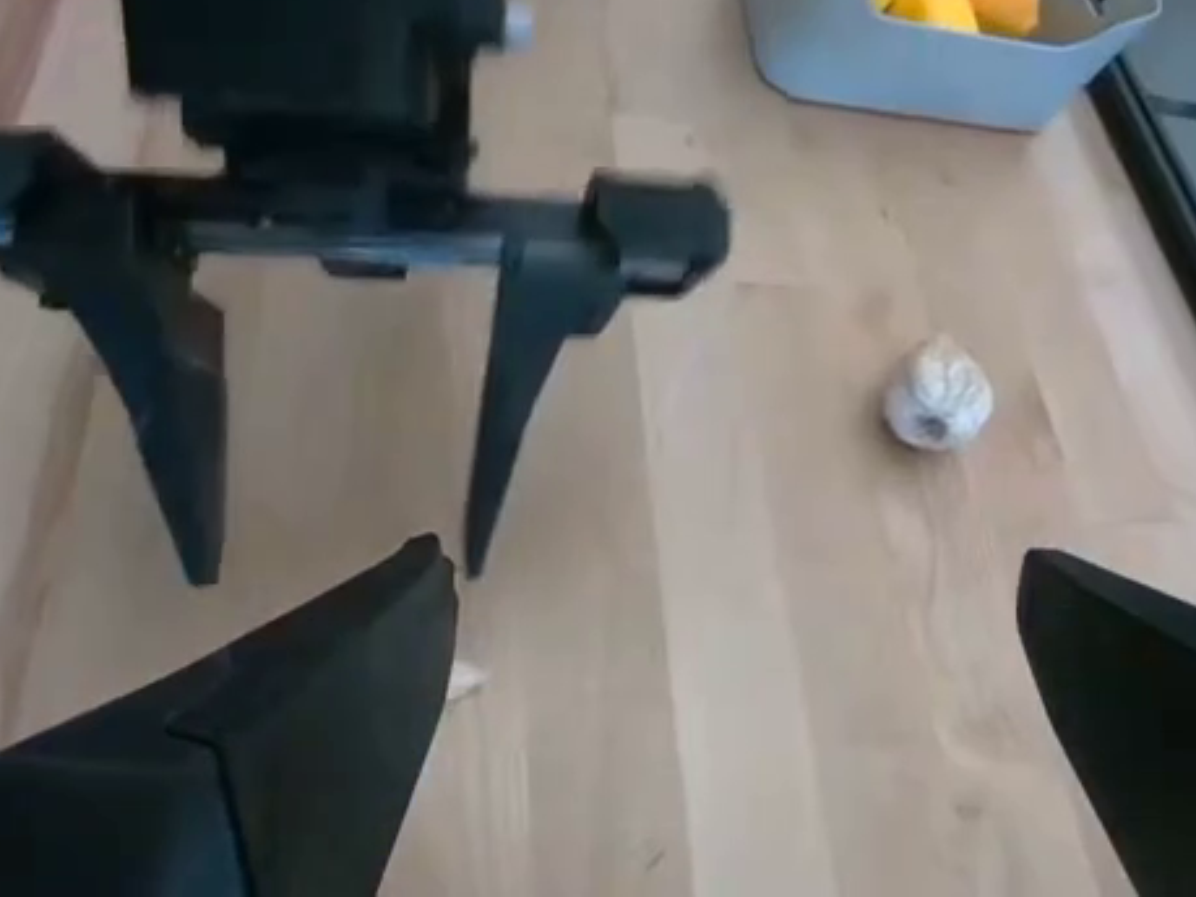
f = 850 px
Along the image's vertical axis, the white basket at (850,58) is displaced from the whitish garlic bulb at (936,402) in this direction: up.
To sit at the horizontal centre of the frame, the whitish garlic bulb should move left.
